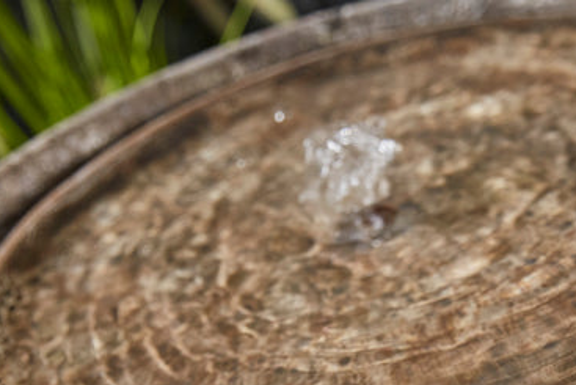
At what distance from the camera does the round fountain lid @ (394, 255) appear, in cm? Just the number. 67.9
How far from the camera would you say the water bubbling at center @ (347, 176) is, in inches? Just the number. 28.5
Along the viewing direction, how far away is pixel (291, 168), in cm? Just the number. 76.3
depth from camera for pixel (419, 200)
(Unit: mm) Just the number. 711
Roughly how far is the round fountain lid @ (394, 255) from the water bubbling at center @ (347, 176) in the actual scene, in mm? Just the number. 62
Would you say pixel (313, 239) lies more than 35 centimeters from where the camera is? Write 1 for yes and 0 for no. 1
